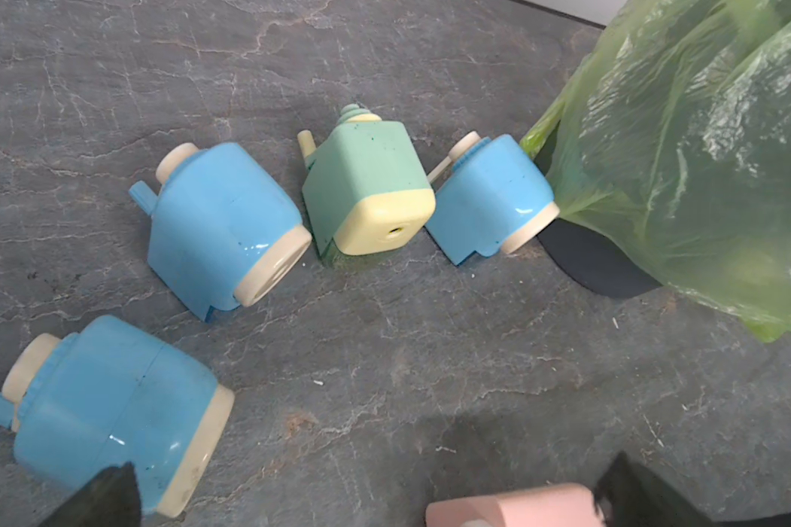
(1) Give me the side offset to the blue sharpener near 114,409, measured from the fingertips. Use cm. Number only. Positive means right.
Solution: -9.2
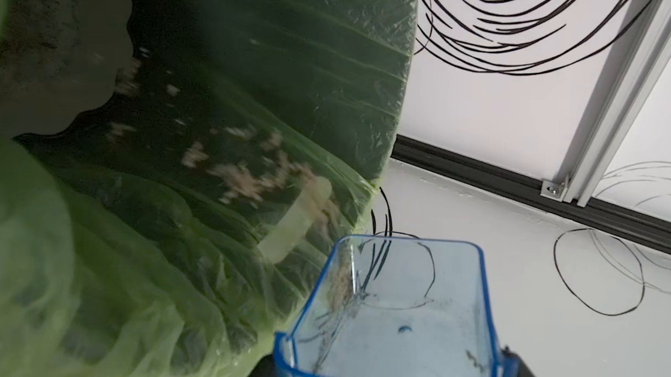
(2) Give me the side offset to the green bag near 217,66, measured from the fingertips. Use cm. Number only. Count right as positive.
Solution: -12.0
